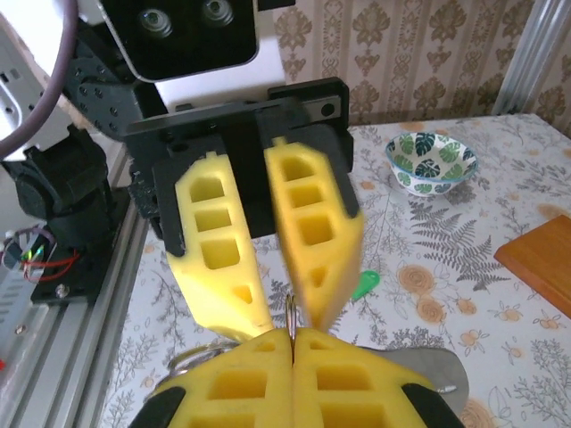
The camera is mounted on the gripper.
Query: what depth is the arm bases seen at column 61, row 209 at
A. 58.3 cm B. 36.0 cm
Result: B.
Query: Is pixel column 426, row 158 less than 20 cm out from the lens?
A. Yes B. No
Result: B.
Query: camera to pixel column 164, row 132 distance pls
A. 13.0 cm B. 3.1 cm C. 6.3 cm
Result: A.
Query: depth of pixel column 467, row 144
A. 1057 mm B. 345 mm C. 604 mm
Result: C.
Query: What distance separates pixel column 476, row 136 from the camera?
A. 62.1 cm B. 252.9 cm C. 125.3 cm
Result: A.
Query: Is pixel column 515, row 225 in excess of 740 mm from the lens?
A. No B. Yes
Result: A.
